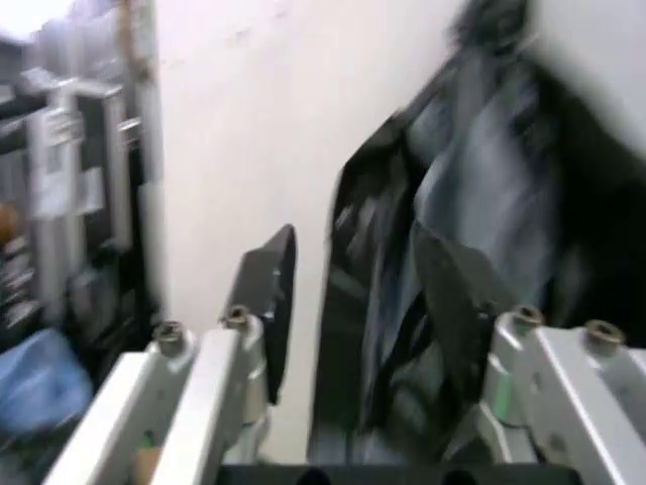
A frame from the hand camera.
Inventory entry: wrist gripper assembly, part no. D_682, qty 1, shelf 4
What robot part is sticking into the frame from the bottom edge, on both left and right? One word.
Gripper
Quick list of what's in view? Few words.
gripper fingers, dark shiny draped material, white wall, blue item, blurry metal frame
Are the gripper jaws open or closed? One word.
Open
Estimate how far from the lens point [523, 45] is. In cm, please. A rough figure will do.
33 centimeters
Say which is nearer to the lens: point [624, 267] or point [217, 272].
point [624, 267]
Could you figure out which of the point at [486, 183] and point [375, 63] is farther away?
point [375, 63]
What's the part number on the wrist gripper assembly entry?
D_682
